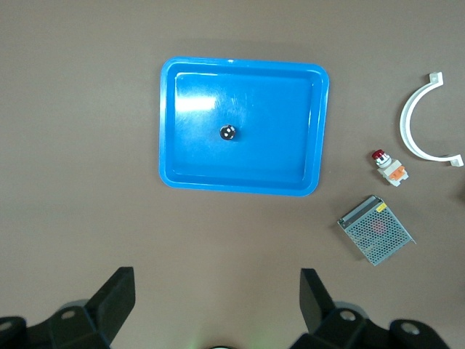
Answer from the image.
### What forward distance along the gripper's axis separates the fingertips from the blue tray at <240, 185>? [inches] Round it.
The blue tray at <240, 185>: 17 in.

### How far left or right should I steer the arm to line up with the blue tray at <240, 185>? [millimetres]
Roughly 22 mm to the right.

